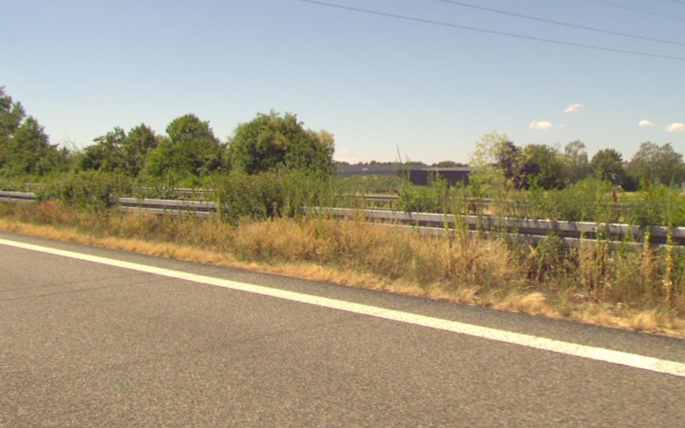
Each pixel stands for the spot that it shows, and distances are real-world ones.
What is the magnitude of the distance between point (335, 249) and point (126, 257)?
13.3 feet

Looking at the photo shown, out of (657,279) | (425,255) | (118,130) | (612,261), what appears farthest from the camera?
(118,130)

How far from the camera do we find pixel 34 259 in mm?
11917

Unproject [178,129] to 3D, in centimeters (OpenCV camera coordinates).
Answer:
(-1400, -720, 5998)

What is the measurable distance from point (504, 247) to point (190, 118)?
176 feet

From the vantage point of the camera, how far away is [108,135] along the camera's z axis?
68799 mm

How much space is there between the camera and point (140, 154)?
65344 mm

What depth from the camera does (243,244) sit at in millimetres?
11503

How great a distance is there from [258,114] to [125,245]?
125 feet

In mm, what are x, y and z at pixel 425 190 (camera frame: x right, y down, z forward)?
(1210, -333, 9831)

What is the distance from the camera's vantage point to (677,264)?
23.4 ft

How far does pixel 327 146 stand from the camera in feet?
165

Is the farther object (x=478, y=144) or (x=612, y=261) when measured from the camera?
(x=478, y=144)

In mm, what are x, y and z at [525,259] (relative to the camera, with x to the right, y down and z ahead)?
(2200, 525, 8113)

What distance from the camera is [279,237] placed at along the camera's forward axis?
1131 cm

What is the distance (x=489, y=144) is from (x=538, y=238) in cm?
146

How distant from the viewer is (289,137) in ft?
157

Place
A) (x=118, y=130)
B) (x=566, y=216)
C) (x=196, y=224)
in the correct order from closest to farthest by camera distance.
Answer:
(x=566, y=216) < (x=196, y=224) < (x=118, y=130)

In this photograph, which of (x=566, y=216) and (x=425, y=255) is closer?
(x=566, y=216)

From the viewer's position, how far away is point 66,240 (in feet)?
48.8

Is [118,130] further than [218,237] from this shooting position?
Yes

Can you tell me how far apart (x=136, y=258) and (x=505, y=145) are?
665 centimetres

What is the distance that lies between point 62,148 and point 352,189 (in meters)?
74.8
